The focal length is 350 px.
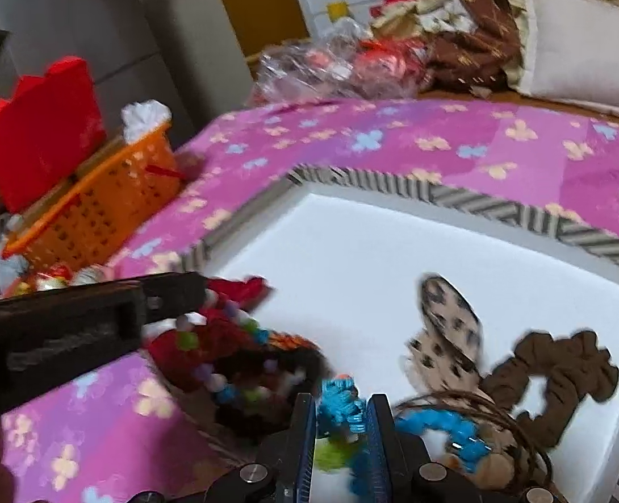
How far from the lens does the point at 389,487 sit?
6.3 cm

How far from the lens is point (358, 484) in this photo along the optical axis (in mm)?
132

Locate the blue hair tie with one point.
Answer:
[343,408]

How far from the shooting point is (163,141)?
49.0cm

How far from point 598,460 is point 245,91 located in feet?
5.154

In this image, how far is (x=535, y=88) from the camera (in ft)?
1.877

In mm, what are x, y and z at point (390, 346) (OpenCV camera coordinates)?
(48, 55, 195)

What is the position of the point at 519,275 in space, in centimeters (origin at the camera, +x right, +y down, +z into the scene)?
(13.9, 1.1, 20.3)

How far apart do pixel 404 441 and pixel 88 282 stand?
385 mm

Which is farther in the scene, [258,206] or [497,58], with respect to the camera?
[497,58]

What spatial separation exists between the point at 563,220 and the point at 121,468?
0.343m

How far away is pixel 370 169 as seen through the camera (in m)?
0.393

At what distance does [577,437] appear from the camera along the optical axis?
0.114m

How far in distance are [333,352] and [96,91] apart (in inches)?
48.82

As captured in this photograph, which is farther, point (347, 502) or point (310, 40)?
point (310, 40)

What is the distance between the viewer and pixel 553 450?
0.115 m

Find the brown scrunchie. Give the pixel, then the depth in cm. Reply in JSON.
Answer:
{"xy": [559, 379], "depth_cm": 11.7}

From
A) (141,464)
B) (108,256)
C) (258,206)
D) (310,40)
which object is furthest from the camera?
(310,40)

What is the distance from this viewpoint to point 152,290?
0.124m
